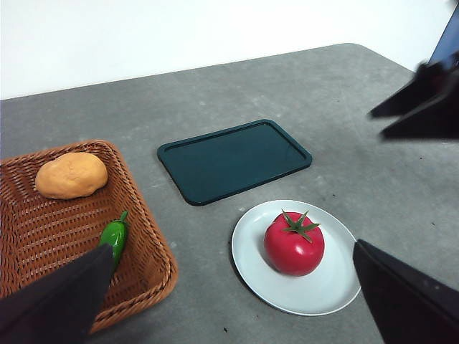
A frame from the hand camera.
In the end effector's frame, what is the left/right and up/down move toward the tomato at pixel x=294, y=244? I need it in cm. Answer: To center the tomato at pixel x=294, y=244 on the tool axis, the gripper moves 7.4 cm right and 15.9 cm down.
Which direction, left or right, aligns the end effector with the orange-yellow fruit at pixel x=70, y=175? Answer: Should be left.
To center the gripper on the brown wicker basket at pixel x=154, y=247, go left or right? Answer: From what I can see, left.
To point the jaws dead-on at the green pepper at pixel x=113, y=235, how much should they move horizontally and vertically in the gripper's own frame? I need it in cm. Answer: In the gripper frame, pointing the fingers straight at the green pepper at pixel x=113, y=235 calls for a shift of 15.5 cm left and 15.0 cm down.
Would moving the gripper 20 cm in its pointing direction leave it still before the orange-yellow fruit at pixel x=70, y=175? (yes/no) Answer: yes
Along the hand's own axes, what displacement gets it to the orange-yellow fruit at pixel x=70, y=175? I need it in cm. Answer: Go 22.7 cm left, 9.1 cm down and 31.6 cm forward.
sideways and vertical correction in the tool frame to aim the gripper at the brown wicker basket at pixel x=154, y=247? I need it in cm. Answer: The sideways and vertical offset from the gripper's axis to the brown wicker basket at pixel x=154, y=247 is 9.7 cm left and 15.0 cm down.
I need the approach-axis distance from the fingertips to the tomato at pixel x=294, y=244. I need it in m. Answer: I'd say 0.248 m.
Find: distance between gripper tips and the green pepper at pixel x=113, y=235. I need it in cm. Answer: 33.5 cm in a straight line.
